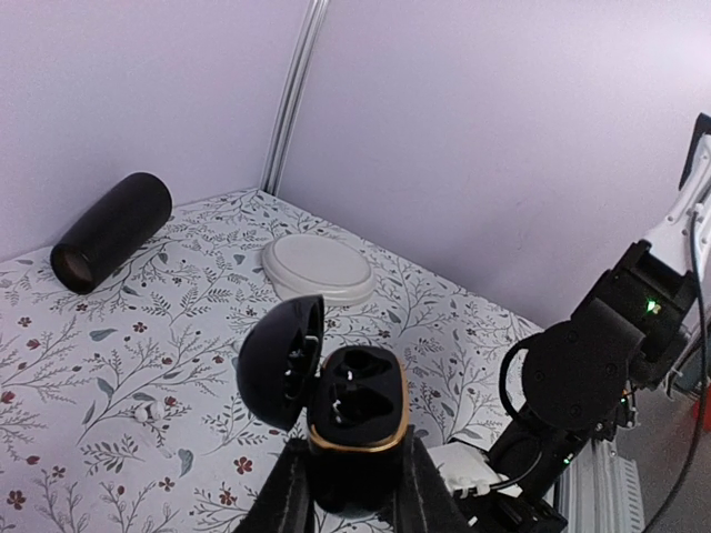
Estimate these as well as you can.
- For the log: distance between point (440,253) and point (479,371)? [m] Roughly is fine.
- 0.32 metres.
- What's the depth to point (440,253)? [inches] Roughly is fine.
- 30 inches.
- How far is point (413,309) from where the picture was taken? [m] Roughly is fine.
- 0.59 metres.
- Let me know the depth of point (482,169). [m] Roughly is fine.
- 0.68 metres.
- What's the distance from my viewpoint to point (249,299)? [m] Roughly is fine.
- 0.49 metres.
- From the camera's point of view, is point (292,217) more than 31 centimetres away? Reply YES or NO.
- YES.
